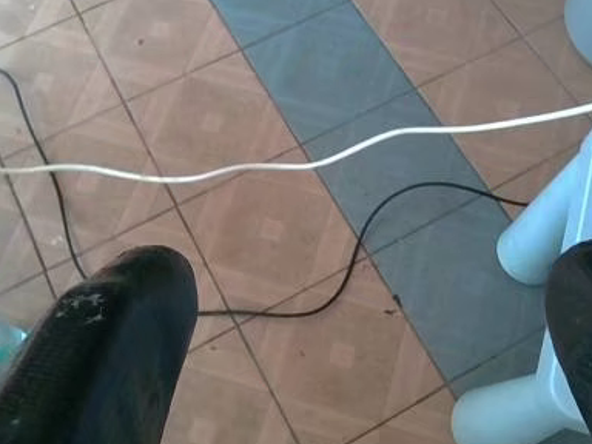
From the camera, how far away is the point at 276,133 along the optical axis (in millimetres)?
929

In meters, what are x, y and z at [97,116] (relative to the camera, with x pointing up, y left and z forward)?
(0.158, 0.297, 0.963)

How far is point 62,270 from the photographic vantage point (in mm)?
875

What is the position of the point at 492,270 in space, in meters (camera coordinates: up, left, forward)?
(-0.067, -0.267, 0.829)

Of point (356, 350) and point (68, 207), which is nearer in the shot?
point (356, 350)

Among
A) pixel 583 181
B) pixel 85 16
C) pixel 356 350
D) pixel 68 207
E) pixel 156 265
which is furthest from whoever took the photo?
pixel 85 16

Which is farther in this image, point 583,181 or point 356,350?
point 356,350

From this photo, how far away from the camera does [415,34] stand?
97.2 cm

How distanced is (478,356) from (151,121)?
1.904 ft

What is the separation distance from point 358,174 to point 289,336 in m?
0.252

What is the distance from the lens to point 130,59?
0.996 meters

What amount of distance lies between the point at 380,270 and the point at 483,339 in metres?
0.164

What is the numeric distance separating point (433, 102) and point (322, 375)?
0.434 meters

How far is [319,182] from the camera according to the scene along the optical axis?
896 mm

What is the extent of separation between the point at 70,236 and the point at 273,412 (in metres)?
0.379

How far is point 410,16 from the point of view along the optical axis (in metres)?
0.986

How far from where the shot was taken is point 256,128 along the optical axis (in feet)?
3.068

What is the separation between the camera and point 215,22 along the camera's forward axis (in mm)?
1010

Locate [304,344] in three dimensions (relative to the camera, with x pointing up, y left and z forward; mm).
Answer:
(-161, -12, 811)

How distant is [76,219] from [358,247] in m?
0.401

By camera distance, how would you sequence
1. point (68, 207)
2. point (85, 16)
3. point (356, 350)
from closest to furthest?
point (356, 350)
point (68, 207)
point (85, 16)

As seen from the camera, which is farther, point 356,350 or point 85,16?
point 85,16

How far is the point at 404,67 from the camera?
95.3cm
